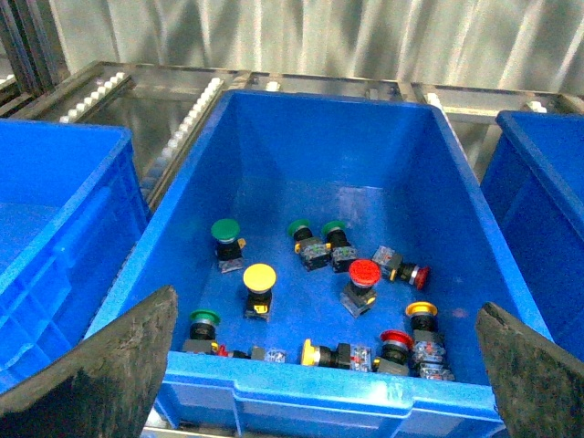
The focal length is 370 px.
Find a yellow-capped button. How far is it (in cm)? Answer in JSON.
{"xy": [260, 276], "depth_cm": 45.3}
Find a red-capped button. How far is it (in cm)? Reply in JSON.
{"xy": [364, 272], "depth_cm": 45.5}
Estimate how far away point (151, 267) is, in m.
0.336
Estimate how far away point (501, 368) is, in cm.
8.8
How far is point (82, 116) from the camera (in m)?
0.892
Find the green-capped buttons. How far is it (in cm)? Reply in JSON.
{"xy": [225, 231], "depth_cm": 51.1}
